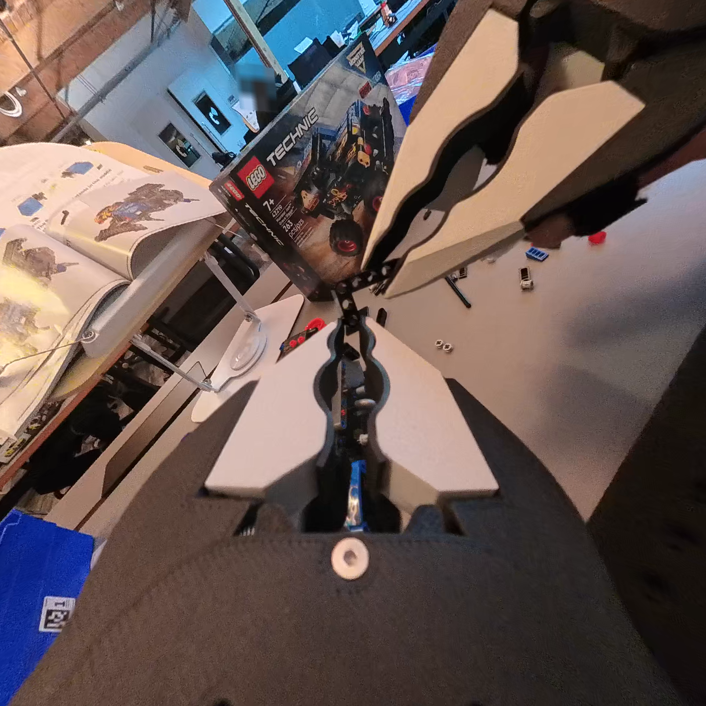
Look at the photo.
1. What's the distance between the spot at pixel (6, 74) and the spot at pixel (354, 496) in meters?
about 6.938 m
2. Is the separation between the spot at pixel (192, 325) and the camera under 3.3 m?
yes
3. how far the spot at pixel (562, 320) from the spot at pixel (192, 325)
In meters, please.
about 1.514 m
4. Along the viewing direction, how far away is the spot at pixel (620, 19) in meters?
about 0.086 m
